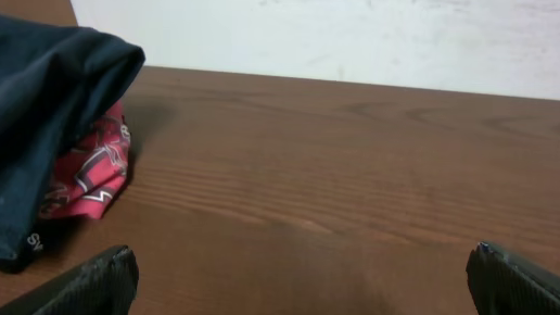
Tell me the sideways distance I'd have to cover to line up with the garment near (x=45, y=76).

Left 0.208 m.

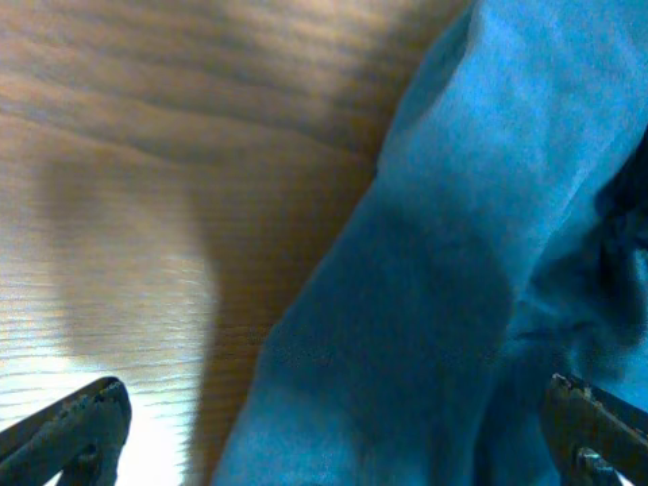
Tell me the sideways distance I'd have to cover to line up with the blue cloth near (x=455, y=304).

Right 0.030 m.

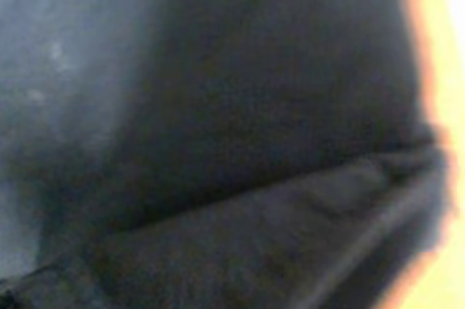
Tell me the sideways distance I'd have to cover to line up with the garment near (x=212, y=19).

Left 0.050 m.

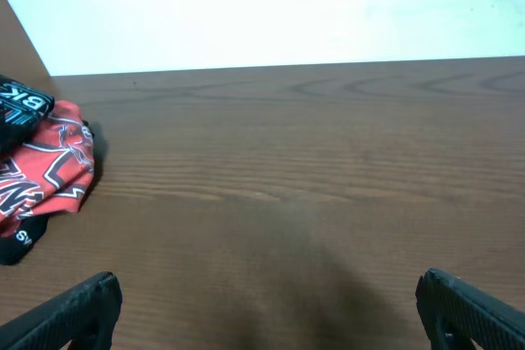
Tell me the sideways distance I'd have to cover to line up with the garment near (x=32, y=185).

Left 0.232 m.

